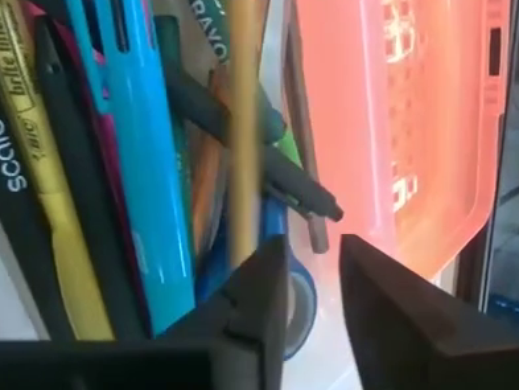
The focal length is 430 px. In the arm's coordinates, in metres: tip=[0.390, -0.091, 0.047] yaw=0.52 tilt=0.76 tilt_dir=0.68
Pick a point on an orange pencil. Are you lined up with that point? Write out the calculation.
Orange pencil: pixel (242, 136)
Where the gripper would land, going straight down: (223, 216)
Gap right in the image ≈ 0.005 m
Gap up in the image ≈ 0.026 m
Image right, in the arm's axes = (cos(yaw), sin(yaw)) = (cos(0.52), sin(0.52)) = (0.868, 0.497)
Image up, in the arm's axes = (-sin(yaw), cos(yaw)) = (-0.497, 0.868)
Move = gap right × image right + gap up × image up = 0.005 × (0.868, 0.497) + 0.026 × (-0.497, 0.868) = (-0.009, 0.025) m
New position = tip + move = (0.390, -0.091) + (-0.009, 0.025) = (0.381, -0.066) m
Length of the move = √((-0.009)² + 0.025²) = 0.027 m
Lined up (within 0.02 m)? 0.027 ≥ 0.02, so no
